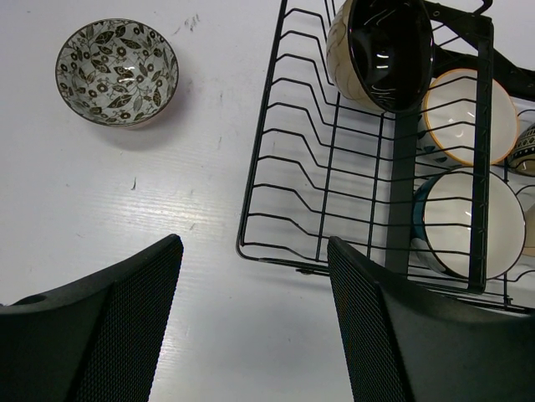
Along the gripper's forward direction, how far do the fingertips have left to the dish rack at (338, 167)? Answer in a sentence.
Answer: The forward offset of the dish rack at (338, 167) from the gripper's fingertips along the tool axis is 20.8 cm.
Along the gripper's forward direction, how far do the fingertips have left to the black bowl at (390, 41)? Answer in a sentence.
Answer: The forward offset of the black bowl at (390, 41) from the gripper's fingertips along the tool axis is 24.4 cm.
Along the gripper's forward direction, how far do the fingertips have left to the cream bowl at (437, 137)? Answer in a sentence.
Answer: The forward offset of the cream bowl at (437, 137) from the gripper's fingertips along the tool axis is 19.1 cm.
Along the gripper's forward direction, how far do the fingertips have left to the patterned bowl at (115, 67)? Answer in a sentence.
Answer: The forward offset of the patterned bowl at (115, 67) from the gripper's fingertips along the tool axis is 26.7 cm.
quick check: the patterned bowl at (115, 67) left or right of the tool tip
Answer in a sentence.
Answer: In the photo, the patterned bowl at (115, 67) is found to the left of the gripper.
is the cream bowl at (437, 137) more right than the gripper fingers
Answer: yes
